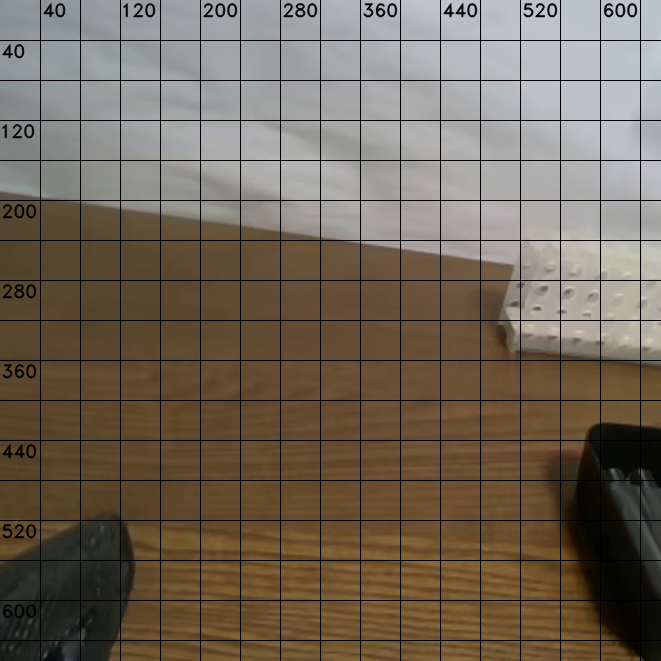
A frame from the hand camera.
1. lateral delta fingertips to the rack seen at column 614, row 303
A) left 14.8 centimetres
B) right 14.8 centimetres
B
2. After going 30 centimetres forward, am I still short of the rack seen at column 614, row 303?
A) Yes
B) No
A
